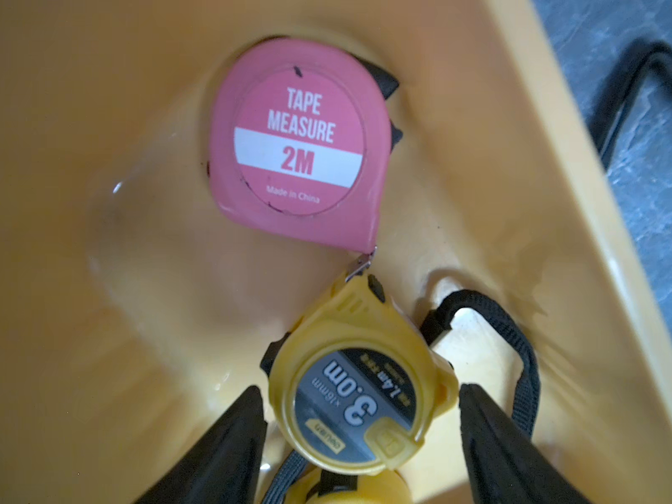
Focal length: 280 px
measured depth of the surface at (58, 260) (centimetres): 11.1
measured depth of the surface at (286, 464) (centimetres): 13.3
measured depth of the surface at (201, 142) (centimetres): 10.9
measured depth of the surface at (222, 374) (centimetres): 13.5
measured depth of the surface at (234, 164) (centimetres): 9.1
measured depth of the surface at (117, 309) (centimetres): 12.6
